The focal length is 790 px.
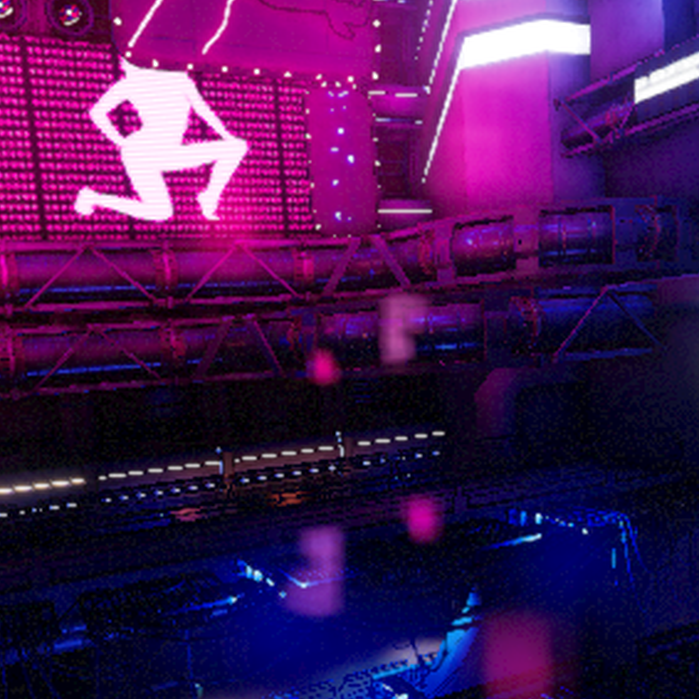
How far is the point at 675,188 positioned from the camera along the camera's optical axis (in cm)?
2804

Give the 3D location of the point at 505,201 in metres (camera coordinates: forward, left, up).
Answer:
(30.99, -6.00, 5.51)

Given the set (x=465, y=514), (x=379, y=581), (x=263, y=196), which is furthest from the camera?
(x=263, y=196)

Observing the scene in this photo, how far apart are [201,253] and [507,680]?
75.8 ft

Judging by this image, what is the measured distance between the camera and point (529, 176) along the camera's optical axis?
3057cm

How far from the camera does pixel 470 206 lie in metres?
31.6

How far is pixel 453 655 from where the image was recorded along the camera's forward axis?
26162 millimetres

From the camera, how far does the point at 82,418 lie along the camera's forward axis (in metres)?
28.8

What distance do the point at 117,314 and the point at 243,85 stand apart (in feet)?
31.3

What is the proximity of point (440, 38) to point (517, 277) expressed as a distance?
44.2 ft

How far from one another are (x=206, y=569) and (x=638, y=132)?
65.6 ft

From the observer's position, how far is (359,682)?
96.5 ft

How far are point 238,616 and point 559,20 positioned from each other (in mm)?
24598

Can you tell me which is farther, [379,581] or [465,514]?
[379,581]

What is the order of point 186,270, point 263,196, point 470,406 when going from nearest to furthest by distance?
point 186,270, point 263,196, point 470,406

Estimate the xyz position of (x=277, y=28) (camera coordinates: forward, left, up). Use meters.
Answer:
(30.57, 2.59, 11.59)

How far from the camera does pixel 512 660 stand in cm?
2715

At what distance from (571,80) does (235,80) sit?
490 inches

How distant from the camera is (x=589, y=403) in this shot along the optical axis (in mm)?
28080

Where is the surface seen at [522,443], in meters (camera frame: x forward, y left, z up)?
(27.47, -6.10, -3.42)

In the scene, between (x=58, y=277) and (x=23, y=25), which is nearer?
(x=58, y=277)

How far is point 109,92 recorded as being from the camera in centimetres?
2805

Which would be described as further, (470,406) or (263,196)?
(470,406)
